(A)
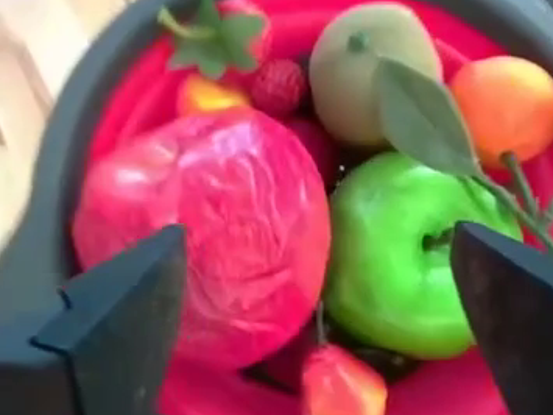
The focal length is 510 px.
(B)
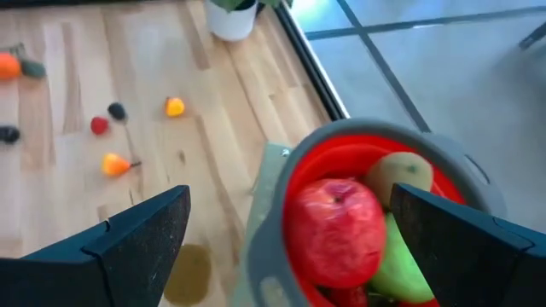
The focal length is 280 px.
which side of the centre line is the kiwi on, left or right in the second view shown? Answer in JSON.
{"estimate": "right"}
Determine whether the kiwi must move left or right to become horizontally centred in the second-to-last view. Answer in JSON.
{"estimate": "left"}
